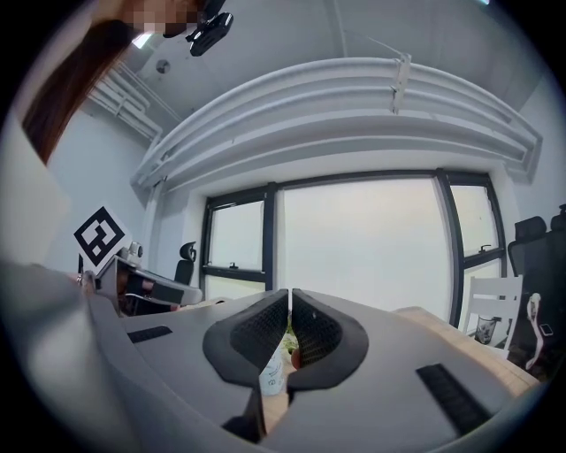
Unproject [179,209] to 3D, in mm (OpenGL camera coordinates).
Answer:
(-1370, 199, -1382)

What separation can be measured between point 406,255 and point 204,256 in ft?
6.79

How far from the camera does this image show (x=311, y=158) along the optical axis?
93.6 centimetres

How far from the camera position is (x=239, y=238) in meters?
1.39

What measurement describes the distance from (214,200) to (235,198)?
369 millimetres

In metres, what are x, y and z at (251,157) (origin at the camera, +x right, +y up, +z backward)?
(-0.341, 0.614, -1.117)

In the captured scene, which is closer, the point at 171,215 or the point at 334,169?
the point at 334,169

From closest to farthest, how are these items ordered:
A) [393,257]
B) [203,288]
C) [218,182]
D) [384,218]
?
[393,257] → [384,218] → [218,182] → [203,288]

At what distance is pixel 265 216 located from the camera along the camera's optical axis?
1.24 metres

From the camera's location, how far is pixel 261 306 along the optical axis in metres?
0.08

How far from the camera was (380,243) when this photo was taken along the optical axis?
963mm

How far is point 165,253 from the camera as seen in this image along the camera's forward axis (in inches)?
52.47

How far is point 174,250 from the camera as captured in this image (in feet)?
4.15

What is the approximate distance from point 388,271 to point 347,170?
3.015 feet

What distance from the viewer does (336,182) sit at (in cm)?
116.9

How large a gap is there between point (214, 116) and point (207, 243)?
52.90 inches

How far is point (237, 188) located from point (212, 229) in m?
0.62

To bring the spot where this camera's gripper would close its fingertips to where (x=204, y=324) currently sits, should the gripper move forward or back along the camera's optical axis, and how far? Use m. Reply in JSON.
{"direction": "back", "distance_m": 0.056}

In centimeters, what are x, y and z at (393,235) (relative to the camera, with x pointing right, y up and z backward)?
(86.8, -8.8, -93.5)

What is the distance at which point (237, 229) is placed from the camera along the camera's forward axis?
141.2 centimetres

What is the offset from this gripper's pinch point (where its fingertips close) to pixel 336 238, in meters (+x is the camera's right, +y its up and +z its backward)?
(0.411, -0.060, -0.987)

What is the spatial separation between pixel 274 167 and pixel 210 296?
1.61 meters

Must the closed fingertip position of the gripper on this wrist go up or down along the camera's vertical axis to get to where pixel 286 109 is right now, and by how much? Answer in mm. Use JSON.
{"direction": "up", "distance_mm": 817}

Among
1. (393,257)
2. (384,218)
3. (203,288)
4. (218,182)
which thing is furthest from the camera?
(203,288)

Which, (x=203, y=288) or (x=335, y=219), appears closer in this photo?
(x=335, y=219)

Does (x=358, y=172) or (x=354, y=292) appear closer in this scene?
(x=354, y=292)

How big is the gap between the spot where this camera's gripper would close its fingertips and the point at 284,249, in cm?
113.1
